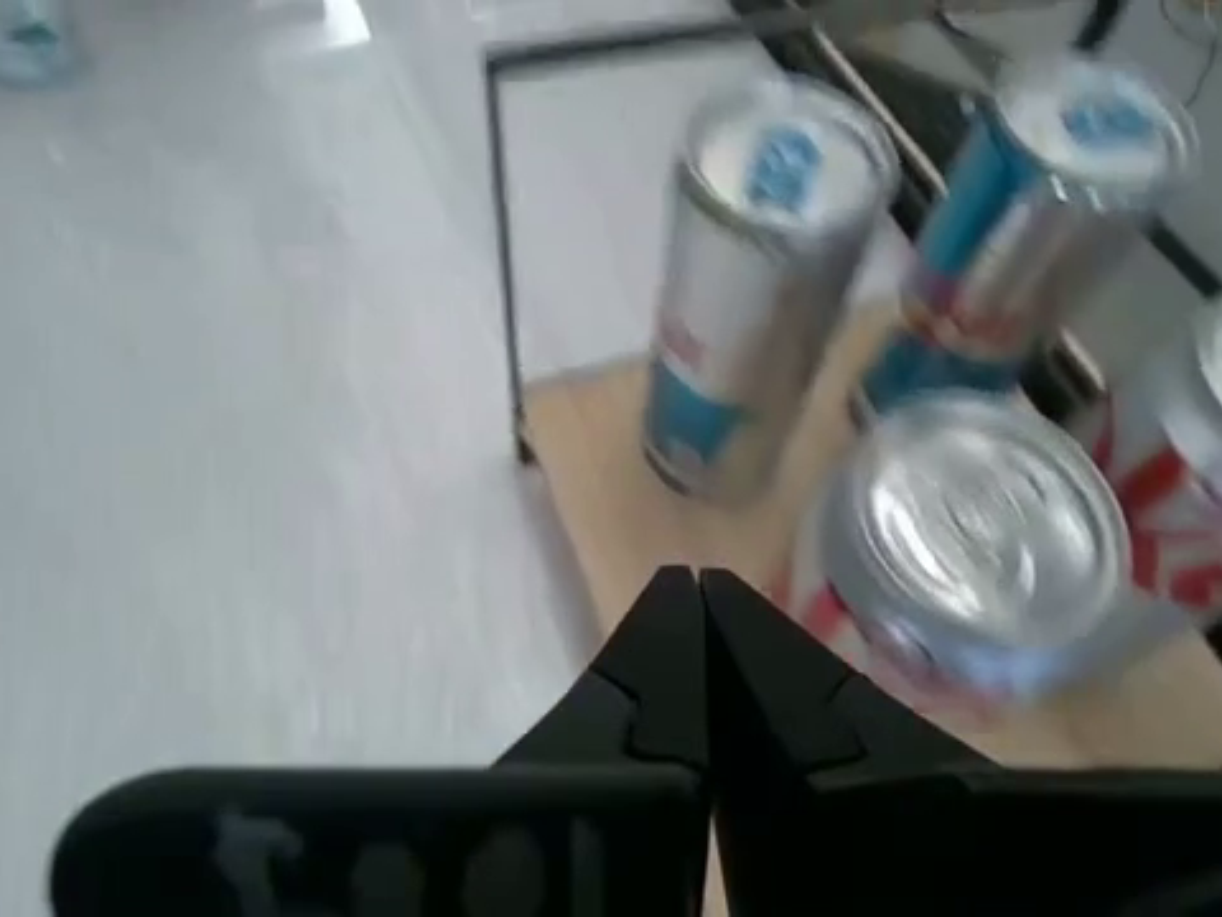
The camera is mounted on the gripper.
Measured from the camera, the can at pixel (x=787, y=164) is 194 millimetres away.
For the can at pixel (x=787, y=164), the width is 49 millimetres.
